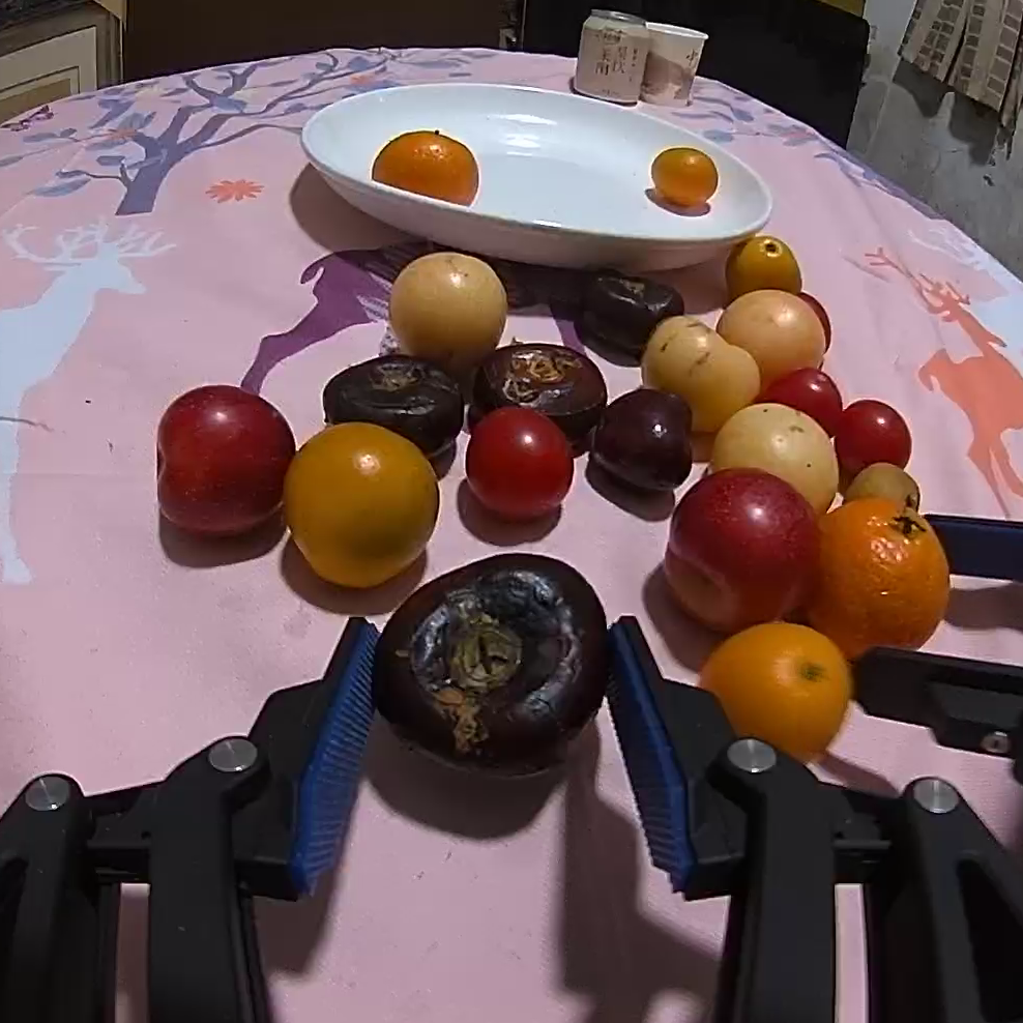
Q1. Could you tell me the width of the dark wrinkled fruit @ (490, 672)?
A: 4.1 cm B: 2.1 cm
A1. A: 4.1 cm

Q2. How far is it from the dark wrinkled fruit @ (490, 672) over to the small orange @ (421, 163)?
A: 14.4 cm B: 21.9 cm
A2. B: 21.9 cm

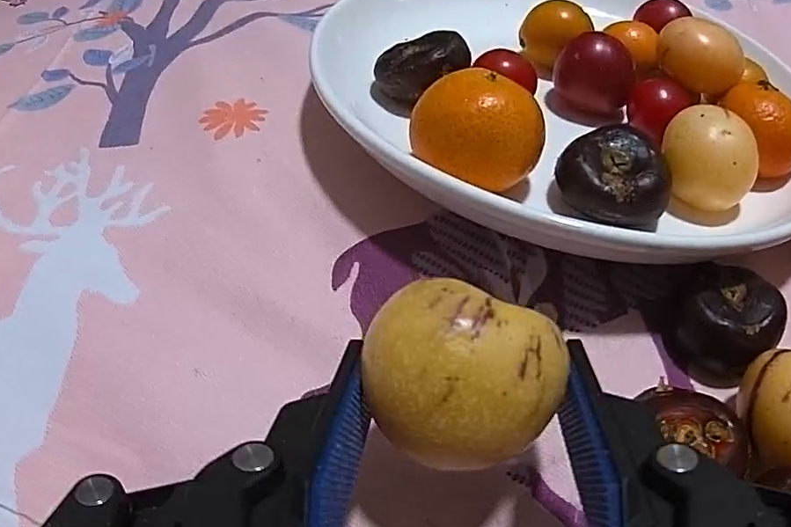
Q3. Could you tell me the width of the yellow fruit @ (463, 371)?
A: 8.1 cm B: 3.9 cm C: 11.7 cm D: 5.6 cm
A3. B: 3.9 cm

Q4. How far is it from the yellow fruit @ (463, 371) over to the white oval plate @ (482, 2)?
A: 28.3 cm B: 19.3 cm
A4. A: 28.3 cm

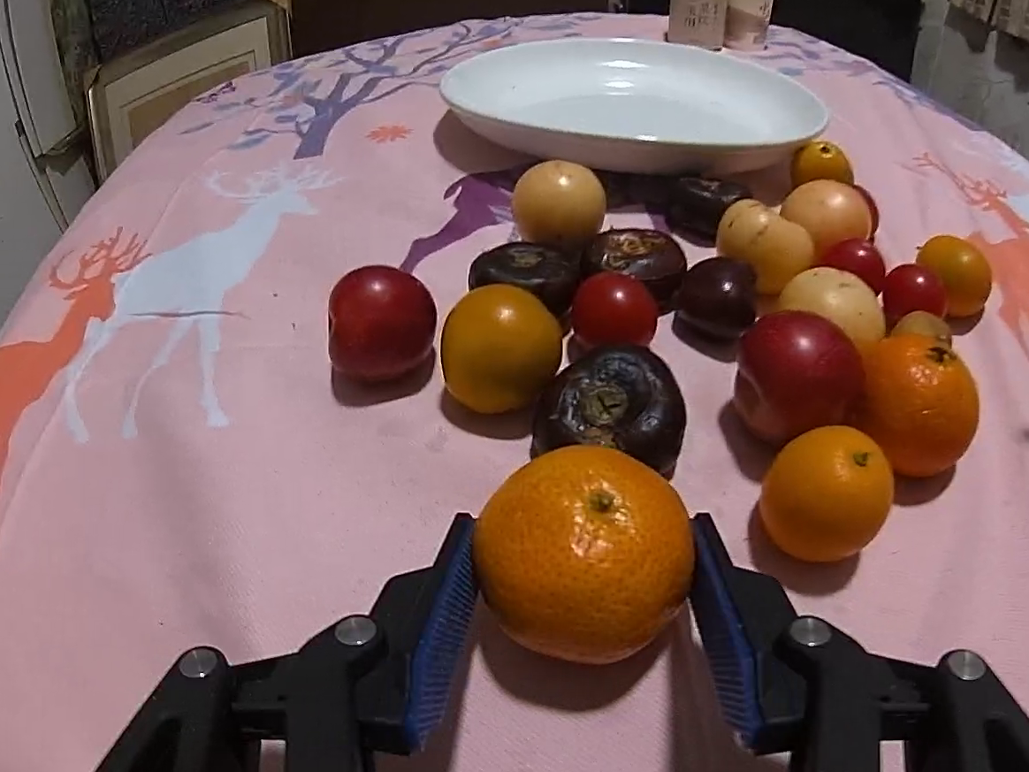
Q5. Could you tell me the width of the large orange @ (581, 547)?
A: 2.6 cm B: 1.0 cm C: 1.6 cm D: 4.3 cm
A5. D: 4.3 cm

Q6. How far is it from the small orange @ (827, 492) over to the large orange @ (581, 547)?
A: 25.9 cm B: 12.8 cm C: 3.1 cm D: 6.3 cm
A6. D: 6.3 cm

